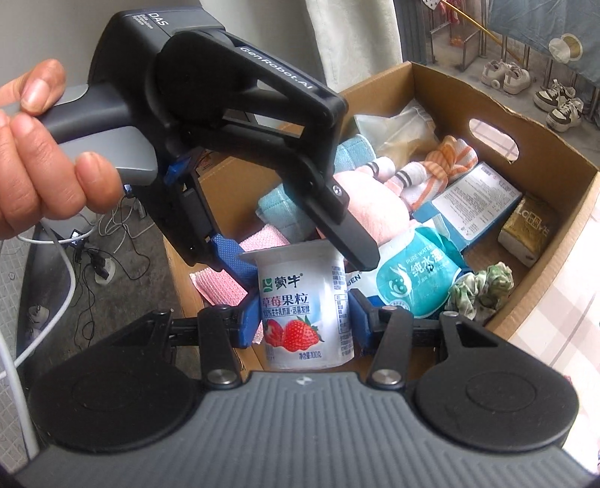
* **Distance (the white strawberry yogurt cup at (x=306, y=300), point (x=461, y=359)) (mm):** 75
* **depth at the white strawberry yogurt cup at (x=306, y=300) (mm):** 125
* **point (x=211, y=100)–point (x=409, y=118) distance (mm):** 307
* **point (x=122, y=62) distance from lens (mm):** 97
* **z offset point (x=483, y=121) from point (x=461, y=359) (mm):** 196
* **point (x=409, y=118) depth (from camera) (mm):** 331
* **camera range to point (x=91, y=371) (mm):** 52
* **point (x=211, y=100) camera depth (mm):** 101
